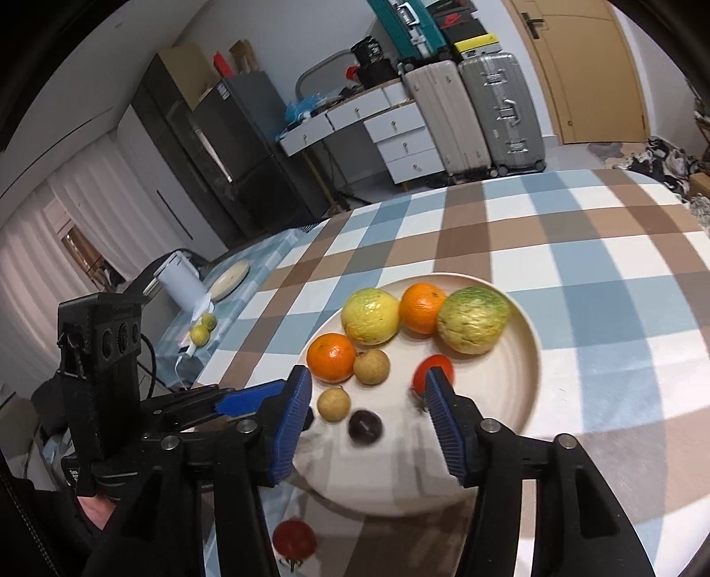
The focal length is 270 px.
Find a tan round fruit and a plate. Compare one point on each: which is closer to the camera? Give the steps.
Tan round fruit: pixel (371, 367), depth ≈ 20.5 cm
Plate: pixel (400, 476), depth ≈ 15.3 cm
Comparison: 15.3 < 20.5
Answer: plate
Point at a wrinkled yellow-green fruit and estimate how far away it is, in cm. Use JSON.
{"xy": [474, 315], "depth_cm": 17.0}
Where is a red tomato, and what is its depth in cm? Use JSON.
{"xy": [417, 377], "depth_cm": 17.6}
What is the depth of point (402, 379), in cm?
20.9
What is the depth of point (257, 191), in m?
2.196
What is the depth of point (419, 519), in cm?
12.8
